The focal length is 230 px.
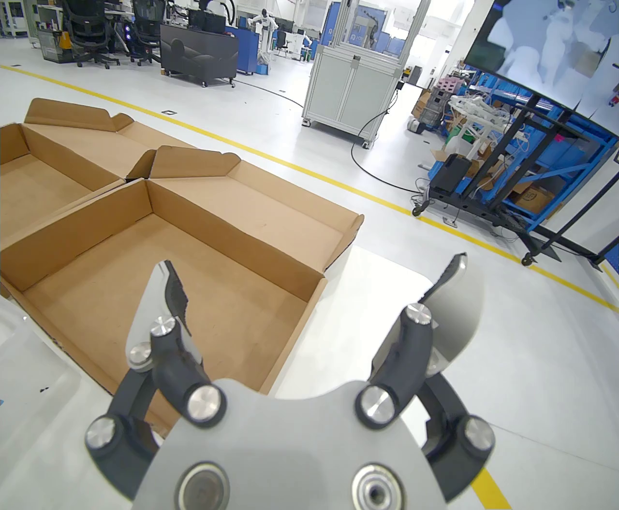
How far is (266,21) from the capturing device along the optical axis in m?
5.025

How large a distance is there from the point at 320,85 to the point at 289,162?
3.763 ft

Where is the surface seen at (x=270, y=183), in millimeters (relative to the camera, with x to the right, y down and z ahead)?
(-81, -149, 554)

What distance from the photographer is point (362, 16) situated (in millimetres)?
2281

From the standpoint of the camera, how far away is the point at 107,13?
9.562ft

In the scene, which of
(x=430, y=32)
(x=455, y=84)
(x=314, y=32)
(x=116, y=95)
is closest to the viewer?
(x=116, y=95)

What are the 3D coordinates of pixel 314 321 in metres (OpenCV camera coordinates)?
(0.016, 0.112, 0.339)

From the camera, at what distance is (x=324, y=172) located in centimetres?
201.9

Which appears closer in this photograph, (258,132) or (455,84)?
(258,132)

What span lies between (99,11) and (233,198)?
454.8 centimetres

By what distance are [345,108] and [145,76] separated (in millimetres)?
2809

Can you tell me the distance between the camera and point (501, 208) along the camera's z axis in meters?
1.886

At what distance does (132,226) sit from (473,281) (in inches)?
18.11

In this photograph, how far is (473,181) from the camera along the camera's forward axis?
5.632ft

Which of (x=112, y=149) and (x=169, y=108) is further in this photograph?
(x=169, y=108)

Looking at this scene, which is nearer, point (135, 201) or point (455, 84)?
point (135, 201)

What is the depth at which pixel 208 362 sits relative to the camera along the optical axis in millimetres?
266

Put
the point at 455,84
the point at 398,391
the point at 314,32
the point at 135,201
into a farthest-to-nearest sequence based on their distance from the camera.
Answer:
the point at 314,32, the point at 455,84, the point at 135,201, the point at 398,391

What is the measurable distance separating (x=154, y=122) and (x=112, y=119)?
1800 mm

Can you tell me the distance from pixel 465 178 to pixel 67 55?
5.165 m

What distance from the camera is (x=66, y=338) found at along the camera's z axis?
246mm

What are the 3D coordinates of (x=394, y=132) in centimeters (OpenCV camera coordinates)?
(139.1, -174.5, 348.0)

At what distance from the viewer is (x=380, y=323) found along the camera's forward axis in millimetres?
359
